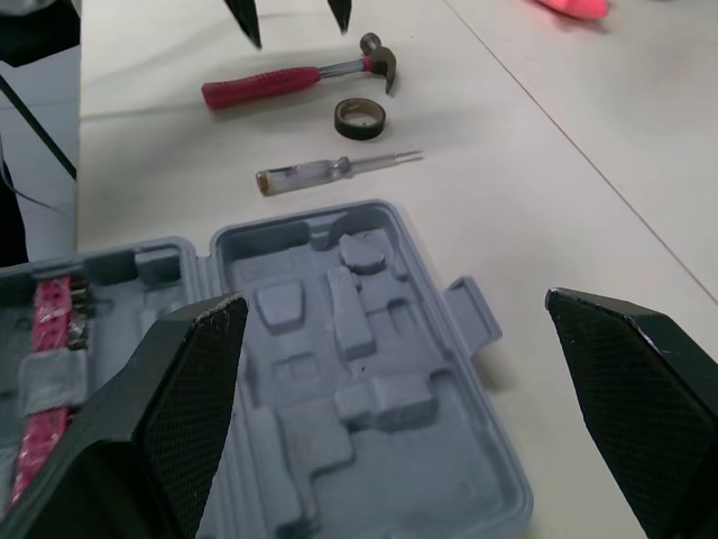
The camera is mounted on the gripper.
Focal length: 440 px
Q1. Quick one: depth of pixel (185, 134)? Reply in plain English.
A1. Approximately 34.1 cm.

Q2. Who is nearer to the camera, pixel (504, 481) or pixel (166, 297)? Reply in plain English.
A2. Pixel (504, 481), it seems.

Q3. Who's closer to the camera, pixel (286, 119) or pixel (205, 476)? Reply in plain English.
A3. Pixel (205, 476) is the nearer one.

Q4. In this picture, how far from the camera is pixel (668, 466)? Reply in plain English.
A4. Somewhere near 6.4 cm.

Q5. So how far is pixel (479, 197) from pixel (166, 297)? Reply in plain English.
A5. The distance is about 22.2 cm.

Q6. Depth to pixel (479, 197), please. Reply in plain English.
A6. 32.1 cm.

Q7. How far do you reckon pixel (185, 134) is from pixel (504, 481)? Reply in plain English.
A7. Close to 32.2 cm.

